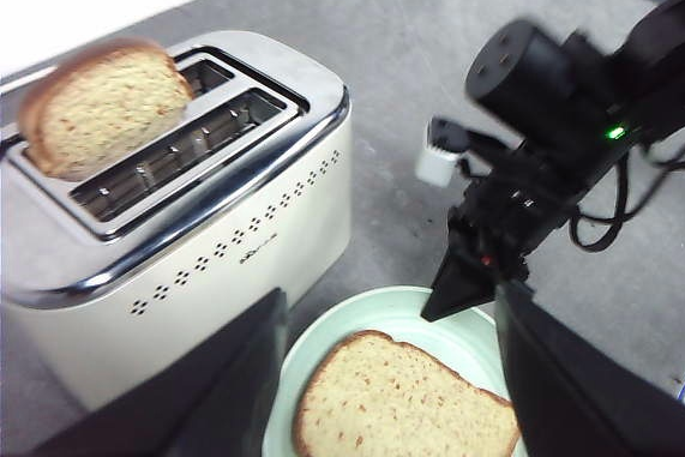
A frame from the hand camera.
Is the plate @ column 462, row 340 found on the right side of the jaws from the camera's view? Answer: Yes
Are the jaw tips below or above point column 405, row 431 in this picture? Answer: Above
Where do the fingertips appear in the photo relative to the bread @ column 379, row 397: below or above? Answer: Above
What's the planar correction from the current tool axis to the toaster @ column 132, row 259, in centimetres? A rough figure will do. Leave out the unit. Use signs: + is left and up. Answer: [14, -7]
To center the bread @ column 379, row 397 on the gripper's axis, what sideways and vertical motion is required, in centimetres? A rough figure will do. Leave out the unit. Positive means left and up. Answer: [1, -20]
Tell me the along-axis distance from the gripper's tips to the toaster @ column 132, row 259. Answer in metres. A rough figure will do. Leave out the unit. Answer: 0.15
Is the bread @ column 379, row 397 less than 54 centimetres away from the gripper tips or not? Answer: Yes
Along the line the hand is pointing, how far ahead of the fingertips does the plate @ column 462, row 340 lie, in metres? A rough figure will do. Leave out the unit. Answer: 0.25
